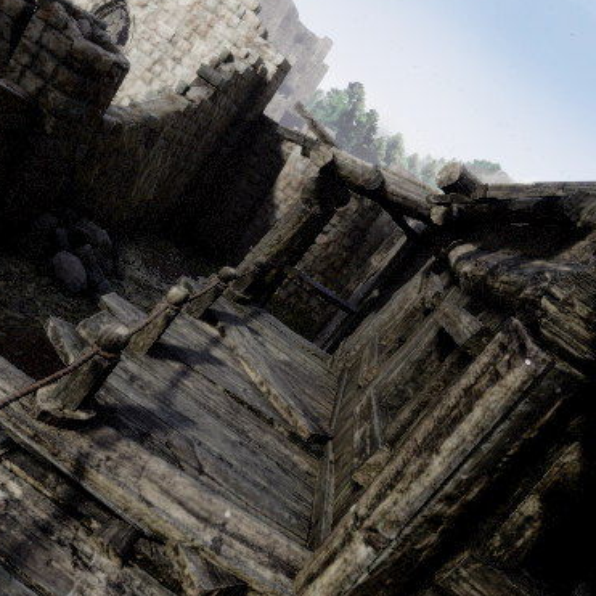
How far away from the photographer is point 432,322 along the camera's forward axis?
5432mm

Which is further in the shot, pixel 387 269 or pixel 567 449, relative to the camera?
pixel 387 269

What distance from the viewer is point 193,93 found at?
15.5m

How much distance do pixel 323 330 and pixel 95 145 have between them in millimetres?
9204

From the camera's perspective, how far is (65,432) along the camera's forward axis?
11.0 feet

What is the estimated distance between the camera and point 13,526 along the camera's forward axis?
9.13 feet

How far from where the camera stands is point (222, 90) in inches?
644

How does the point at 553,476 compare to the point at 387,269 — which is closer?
the point at 553,476

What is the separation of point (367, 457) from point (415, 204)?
460cm

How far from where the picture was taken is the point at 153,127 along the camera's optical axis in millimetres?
14013

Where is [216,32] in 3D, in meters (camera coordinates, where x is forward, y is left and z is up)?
(18.63, 2.95, 9.50)

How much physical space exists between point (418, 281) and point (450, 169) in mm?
1681

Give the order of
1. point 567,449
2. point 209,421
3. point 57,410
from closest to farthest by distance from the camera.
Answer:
point 567,449
point 57,410
point 209,421

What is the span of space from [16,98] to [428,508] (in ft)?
30.9

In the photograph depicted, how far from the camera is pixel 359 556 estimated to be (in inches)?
118

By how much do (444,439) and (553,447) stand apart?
776 mm

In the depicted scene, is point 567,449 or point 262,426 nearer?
point 567,449

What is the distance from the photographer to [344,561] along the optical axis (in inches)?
120

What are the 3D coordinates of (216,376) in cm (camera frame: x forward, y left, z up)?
(533, 86, -82)

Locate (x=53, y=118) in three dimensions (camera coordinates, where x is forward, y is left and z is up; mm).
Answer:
(9632, 4583, 3369)

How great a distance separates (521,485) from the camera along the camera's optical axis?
127 inches

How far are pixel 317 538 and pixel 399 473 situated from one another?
3.50ft

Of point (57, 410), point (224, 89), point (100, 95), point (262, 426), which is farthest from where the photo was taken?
point (224, 89)
